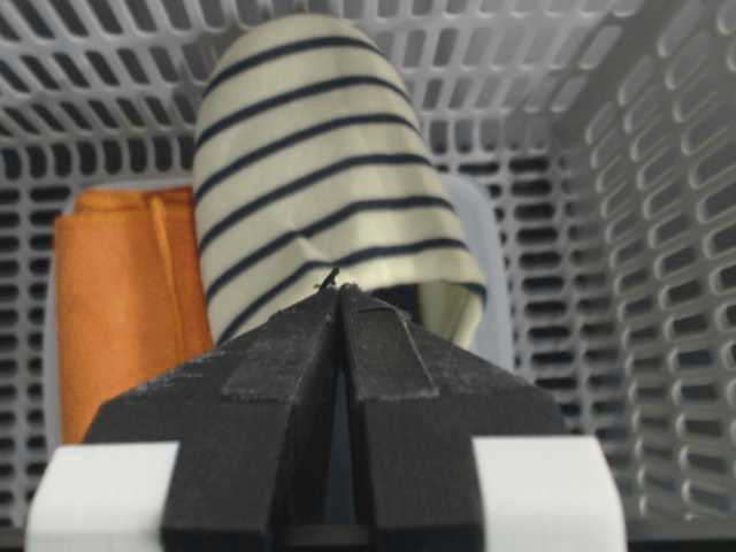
Seen from the camera, the spot at (390, 50) lies further off than the slipper at (322, 196) by about 6.9 cm.
Seen from the camera, the spot at (611, 66) lies further off than the spot at (682, 23) by about 5.4 cm.
Seen from the camera, the spot at (64, 70) lies further off than the spot at (251, 290) by about 8.7 cm.
From the lens, the spot at (665, 378) is about 36.1 cm away.
The slipper at (322, 196) and the spot at (64, 70) sit about 17.6 cm from each other.
The distance from the camera to the spot at (184, 354) is 31.6 cm.
The vector from the spot at (184, 354) to the spot at (665, 378) has a length of 23.2 cm.
